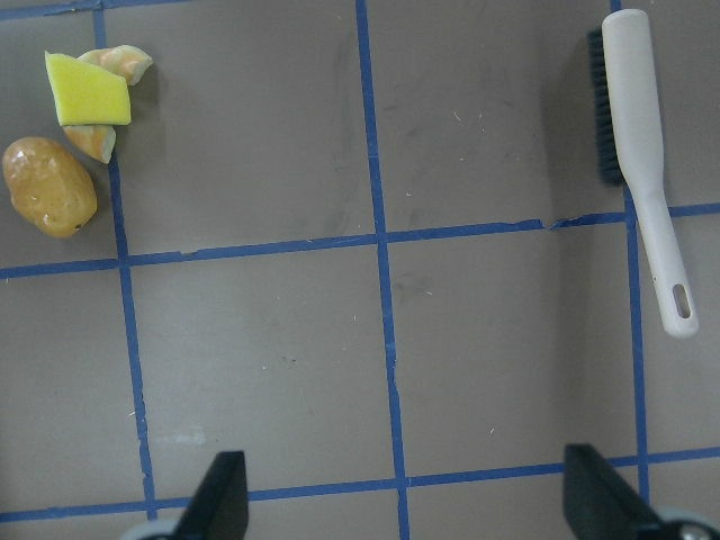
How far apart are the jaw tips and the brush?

0.384 metres

